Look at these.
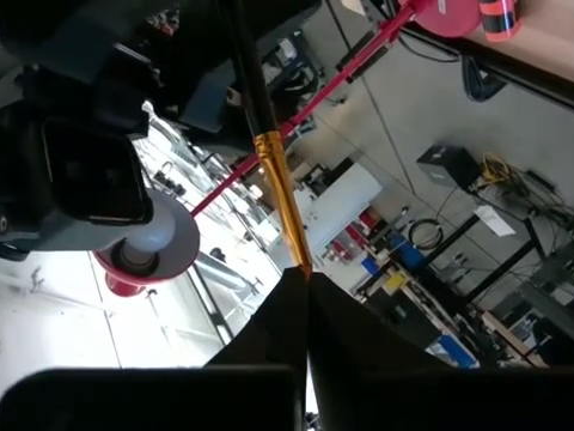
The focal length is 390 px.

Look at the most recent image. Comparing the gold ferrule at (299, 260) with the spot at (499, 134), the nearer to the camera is the gold ferrule at (299, 260).
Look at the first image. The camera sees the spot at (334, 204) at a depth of 5.36 m.
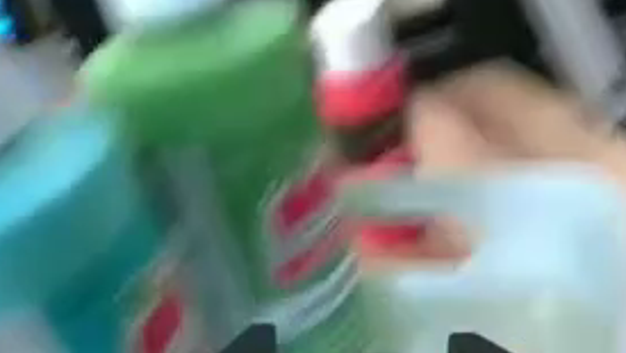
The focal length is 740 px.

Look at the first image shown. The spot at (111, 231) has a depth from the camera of 0.16 m.
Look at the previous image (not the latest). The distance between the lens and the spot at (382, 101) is 3.52 m.
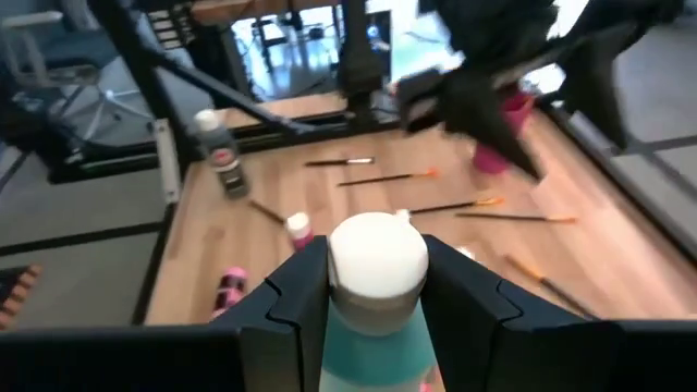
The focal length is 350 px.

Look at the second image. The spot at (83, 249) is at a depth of 0.11 m.
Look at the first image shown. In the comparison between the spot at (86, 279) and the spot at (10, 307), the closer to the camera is the spot at (10, 307).
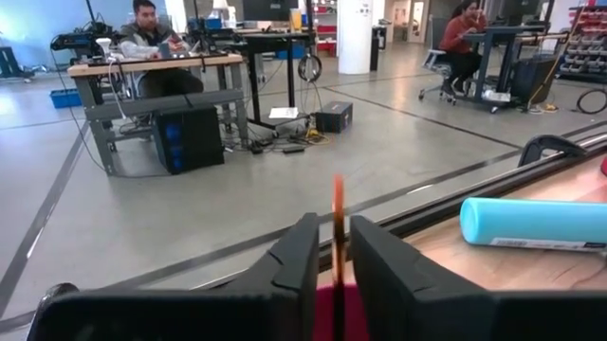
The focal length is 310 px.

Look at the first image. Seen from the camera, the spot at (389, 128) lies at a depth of 3.93 m.
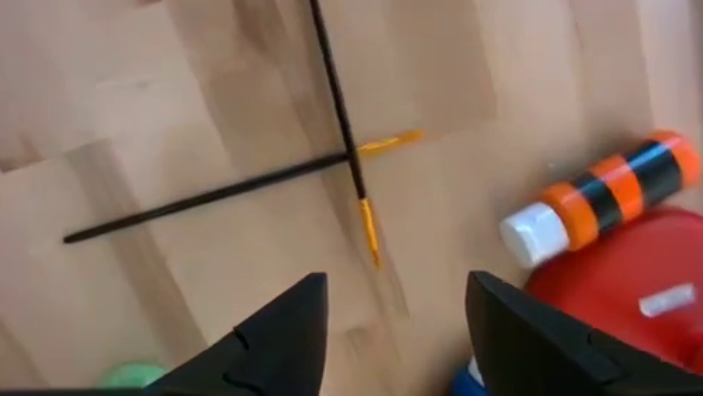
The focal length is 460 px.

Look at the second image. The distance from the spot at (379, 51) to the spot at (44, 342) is 0.19 m.
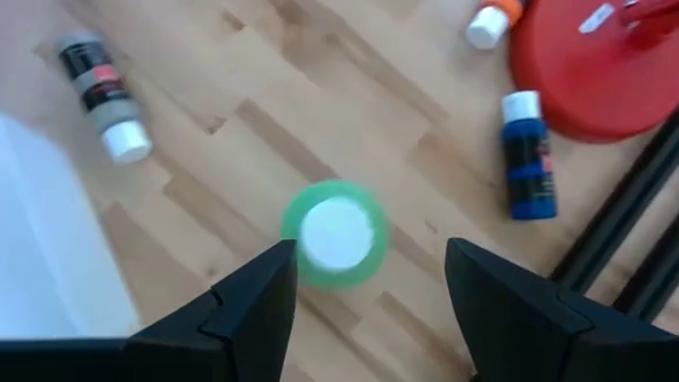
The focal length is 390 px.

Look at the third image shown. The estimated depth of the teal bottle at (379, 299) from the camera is 0.08 m.
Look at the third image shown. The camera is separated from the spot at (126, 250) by 1.67 m.
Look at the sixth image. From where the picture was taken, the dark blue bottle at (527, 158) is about 0.29 m away.
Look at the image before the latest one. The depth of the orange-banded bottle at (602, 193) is 0.22 m.
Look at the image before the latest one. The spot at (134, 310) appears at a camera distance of 0.21 m.
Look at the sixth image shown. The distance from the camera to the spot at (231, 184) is 0.31 m.
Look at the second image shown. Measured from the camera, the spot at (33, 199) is 0.11 m away.
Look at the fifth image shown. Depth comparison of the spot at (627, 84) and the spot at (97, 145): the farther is the spot at (627, 84).
